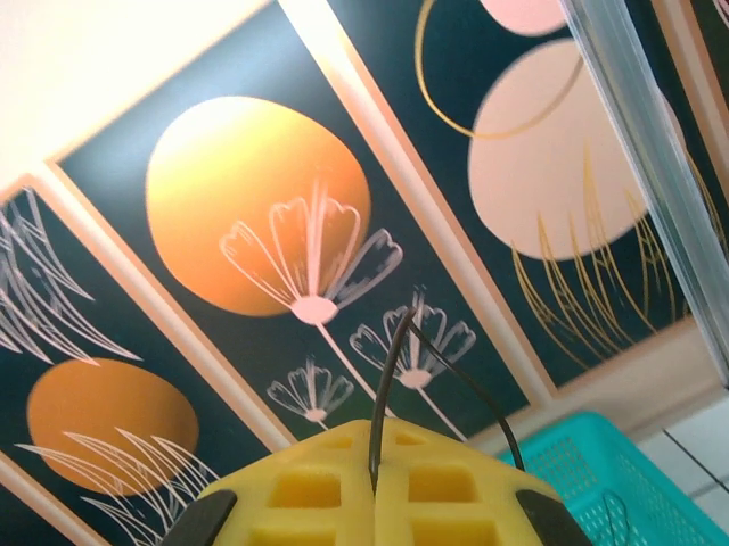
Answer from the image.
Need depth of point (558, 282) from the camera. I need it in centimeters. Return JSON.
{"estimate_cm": 58.6}

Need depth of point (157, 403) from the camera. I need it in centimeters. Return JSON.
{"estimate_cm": 61.4}

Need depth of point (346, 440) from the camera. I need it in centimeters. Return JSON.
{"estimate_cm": 8.0}

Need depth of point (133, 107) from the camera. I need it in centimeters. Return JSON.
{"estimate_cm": 49.1}

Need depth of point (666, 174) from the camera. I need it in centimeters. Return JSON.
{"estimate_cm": 51.8}

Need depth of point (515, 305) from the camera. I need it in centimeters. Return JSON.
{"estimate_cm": 59.4}

